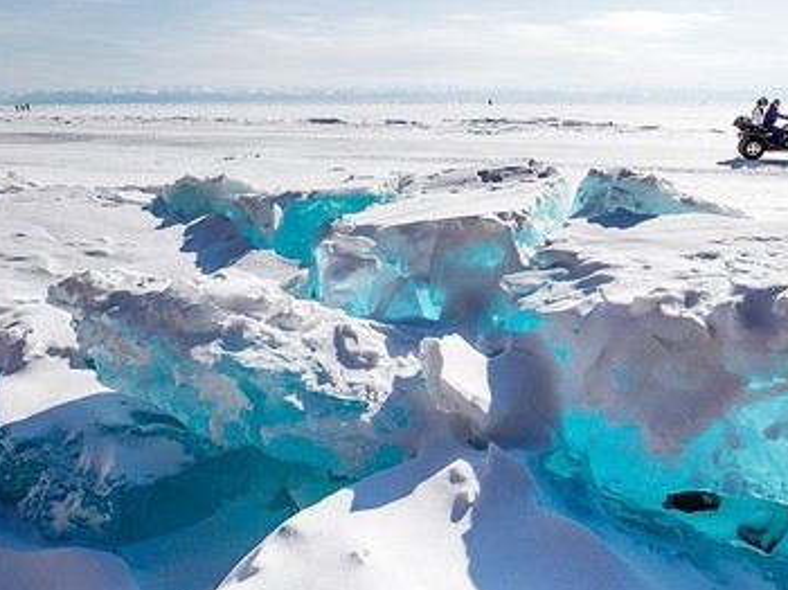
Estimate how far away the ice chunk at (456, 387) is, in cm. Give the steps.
Endpoints: (459, 335), (472, 439)
Actual span ≈ 38.9 cm
Span in pixels = sqrt((472 - 459)^2 + (439 - 335)^2) = 105 px
Focal length ≈ 720 px
Depth = focal length * actual span / span in pixels = 720 * 38.9 / 105 = 266.7 cm
